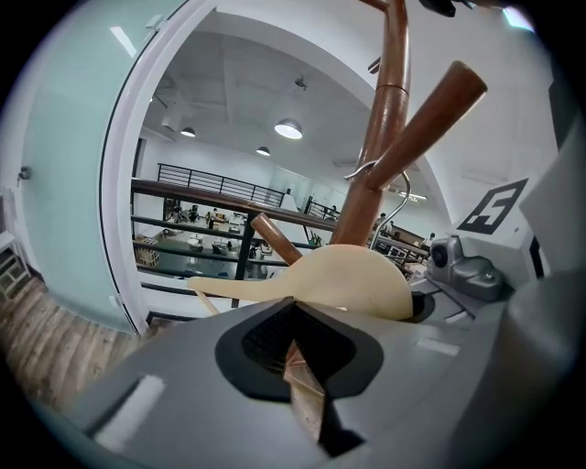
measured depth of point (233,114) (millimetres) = 4113
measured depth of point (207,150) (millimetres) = 5175
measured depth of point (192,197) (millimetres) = 673
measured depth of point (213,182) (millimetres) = 5981
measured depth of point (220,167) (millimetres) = 5693
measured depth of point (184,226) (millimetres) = 764
